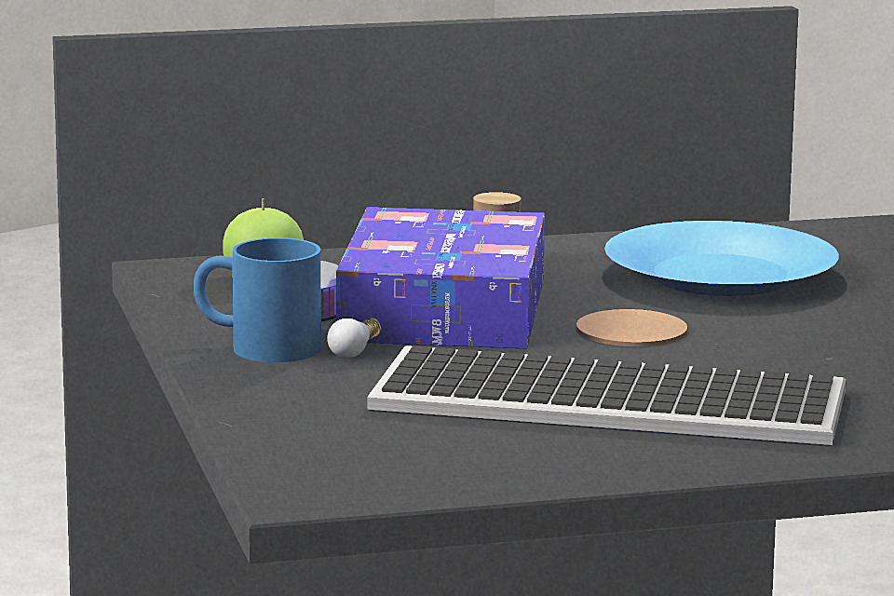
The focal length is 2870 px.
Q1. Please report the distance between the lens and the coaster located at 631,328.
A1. 2.42 metres

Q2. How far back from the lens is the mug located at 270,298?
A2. 2.32 metres

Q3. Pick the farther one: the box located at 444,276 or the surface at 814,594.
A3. the surface at 814,594

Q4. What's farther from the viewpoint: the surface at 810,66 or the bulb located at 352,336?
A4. the surface at 810,66

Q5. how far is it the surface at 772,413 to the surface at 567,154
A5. 0.90 metres

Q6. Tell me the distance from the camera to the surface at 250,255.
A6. 2.37 metres

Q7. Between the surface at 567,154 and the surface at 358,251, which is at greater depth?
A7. the surface at 567,154

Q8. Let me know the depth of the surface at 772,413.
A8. 2.17 metres

